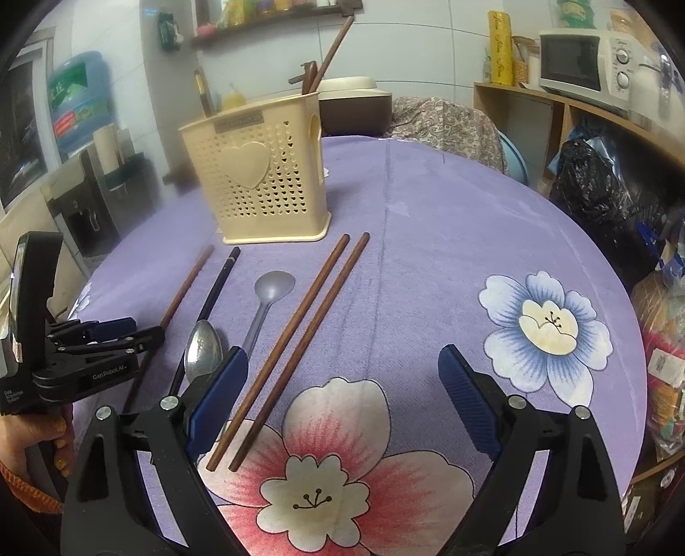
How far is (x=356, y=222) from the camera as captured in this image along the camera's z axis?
306mm

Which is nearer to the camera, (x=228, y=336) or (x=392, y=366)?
(x=392, y=366)

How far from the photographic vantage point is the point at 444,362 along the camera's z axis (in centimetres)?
10.5

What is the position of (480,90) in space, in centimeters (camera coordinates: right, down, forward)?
(64.2, -86.4, 87.5)

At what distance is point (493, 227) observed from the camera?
0.899ft

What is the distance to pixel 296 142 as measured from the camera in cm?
21.2

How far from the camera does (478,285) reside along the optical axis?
0.701 feet

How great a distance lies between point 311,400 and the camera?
6.11 inches

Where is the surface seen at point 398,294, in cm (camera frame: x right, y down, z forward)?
(4.7, 1.5, 21.7)

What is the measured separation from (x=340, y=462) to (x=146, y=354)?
0.194 metres

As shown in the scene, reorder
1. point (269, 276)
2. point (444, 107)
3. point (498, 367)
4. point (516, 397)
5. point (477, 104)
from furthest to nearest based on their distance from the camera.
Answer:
point (477, 104) → point (444, 107) → point (269, 276) → point (498, 367) → point (516, 397)

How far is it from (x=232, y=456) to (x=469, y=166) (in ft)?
1.731

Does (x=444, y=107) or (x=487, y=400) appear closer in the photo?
(x=487, y=400)

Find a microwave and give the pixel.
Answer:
(595, 64)

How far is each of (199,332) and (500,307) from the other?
0.794 ft

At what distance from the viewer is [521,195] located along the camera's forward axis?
331 millimetres

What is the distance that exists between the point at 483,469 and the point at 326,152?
1.881 feet

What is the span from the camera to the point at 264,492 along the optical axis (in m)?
0.109
